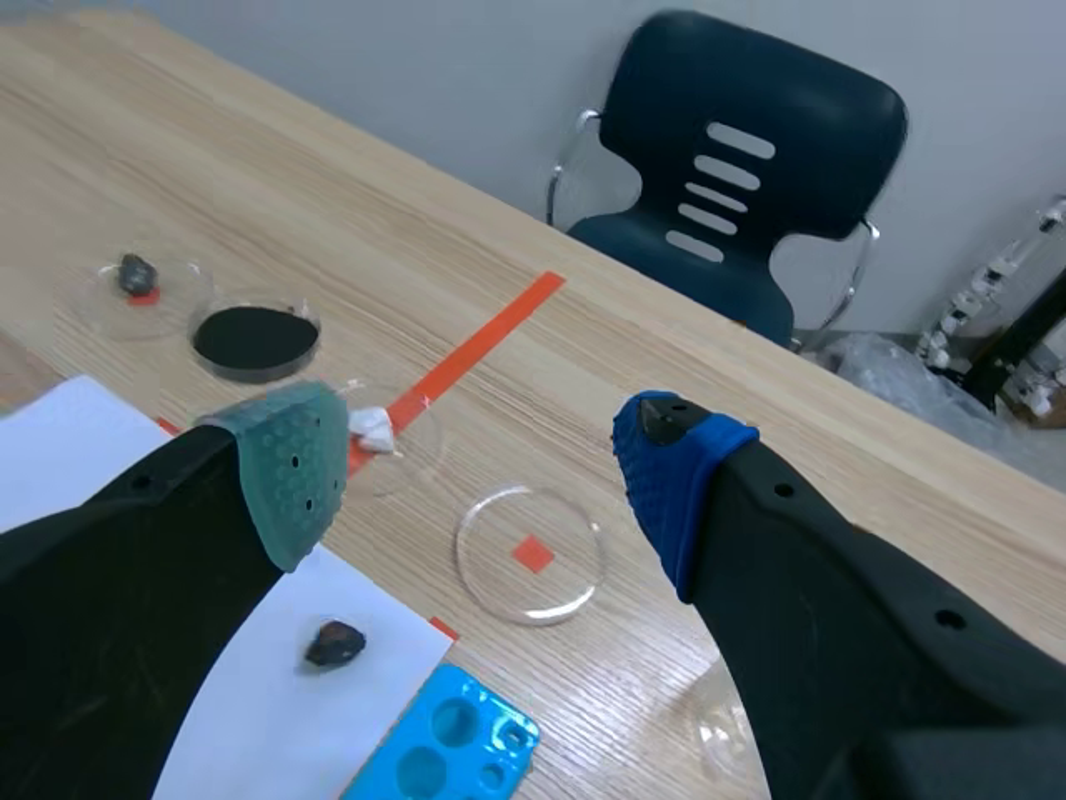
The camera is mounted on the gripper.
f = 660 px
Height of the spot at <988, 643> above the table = 30.2 cm
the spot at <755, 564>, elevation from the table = 27.7 cm
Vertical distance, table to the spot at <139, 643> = 26.3 cm
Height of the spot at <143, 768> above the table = 25.0 cm
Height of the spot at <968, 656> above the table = 30.2 cm
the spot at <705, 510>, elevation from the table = 26.9 cm
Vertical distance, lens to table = 35.6 cm
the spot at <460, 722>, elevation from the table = 7.3 cm
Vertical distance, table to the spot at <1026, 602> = 0.0 cm
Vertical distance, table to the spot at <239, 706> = 0.0 cm
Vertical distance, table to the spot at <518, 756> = 7.3 cm
